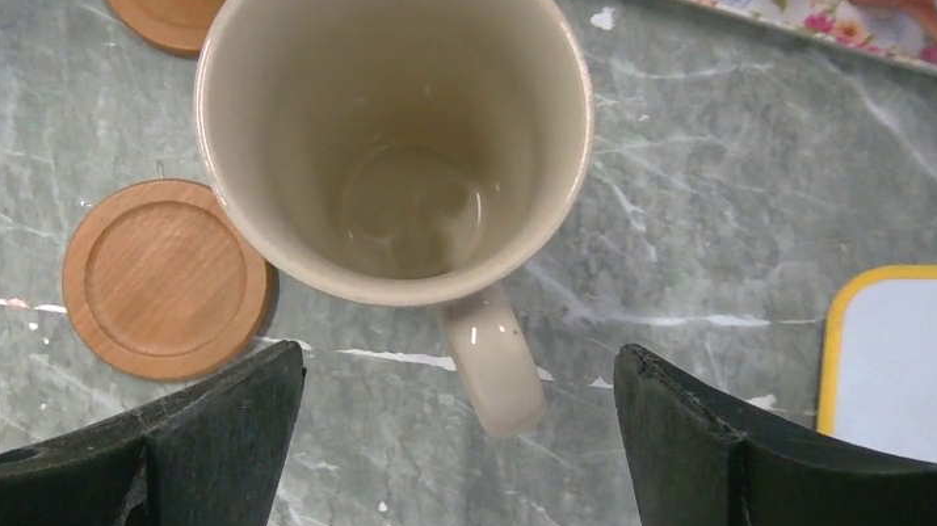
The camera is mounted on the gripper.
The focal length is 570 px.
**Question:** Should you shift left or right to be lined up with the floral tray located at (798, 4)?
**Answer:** Right.

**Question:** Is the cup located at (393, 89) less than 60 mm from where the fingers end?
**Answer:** No.

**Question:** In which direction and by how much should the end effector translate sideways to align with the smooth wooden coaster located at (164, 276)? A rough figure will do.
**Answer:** Left by 135 mm.

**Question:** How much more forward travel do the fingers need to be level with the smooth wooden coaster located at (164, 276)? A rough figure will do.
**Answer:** Roughly 85 mm.

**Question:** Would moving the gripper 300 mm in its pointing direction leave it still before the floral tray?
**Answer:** No.

